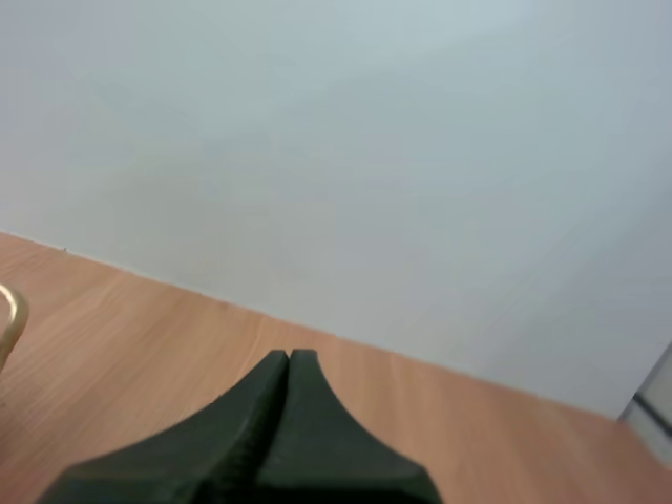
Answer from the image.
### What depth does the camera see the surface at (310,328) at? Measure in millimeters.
510 millimeters

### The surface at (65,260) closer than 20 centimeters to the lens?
nope

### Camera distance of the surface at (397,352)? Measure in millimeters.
516 millimeters

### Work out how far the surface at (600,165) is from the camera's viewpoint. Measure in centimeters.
43 centimeters

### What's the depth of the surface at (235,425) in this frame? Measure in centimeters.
7 centimeters

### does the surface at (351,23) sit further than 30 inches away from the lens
nope

